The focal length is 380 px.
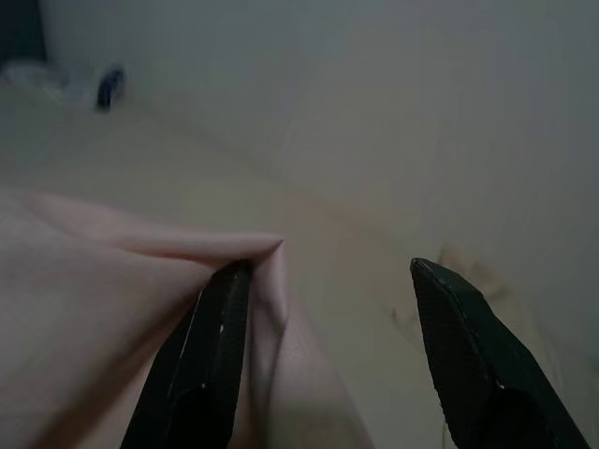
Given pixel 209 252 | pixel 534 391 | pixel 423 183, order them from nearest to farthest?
pixel 534 391 < pixel 209 252 < pixel 423 183

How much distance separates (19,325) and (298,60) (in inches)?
33.28

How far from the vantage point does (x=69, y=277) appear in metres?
0.082

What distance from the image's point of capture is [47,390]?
0.234 ft

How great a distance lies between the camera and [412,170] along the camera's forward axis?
0.822m

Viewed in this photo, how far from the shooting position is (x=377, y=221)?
89.6 cm

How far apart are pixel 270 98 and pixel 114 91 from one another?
476mm

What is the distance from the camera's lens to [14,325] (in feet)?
0.250

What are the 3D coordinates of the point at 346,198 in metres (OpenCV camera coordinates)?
(0.112, -0.047, 0.907)

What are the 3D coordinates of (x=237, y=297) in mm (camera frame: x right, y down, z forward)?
(-14, 17, 84)

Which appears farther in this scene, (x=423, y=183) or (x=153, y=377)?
(x=423, y=183)

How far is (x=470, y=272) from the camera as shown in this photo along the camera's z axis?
2.701 feet

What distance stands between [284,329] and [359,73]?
0.792 metres

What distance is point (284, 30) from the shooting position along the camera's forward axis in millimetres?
823

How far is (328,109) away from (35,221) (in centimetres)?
80.5

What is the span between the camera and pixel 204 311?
7.9cm

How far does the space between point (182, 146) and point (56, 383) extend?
3.005 feet

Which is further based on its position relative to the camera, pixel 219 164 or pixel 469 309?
pixel 219 164

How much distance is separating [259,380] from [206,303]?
0.084ft

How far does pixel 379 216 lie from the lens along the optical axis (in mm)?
890

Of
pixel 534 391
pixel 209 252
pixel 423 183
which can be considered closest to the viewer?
pixel 534 391

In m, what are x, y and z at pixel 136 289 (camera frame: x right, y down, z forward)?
(-0.035, 0.015, 0.082)

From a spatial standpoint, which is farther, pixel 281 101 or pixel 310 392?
pixel 281 101
